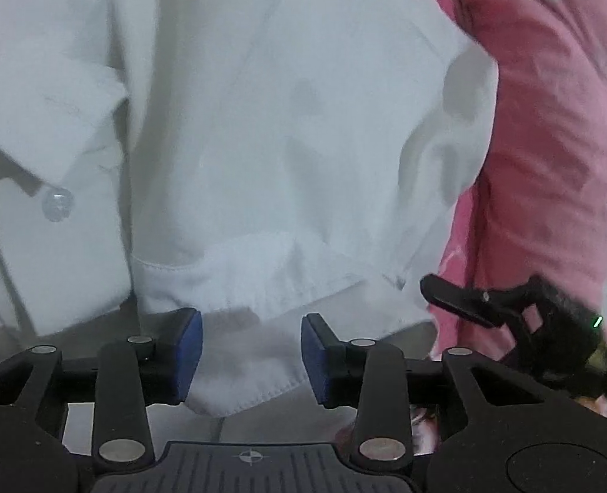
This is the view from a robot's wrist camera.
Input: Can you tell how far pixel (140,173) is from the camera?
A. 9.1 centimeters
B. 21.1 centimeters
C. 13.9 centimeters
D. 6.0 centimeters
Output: C.
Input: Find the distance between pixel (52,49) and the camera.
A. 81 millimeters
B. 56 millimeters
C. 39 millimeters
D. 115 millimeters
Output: D.
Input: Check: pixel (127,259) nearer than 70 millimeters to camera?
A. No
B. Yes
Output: A.
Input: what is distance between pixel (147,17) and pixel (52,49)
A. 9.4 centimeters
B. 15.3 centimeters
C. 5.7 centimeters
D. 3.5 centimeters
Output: D.
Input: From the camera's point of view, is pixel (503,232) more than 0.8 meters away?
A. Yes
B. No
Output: B.
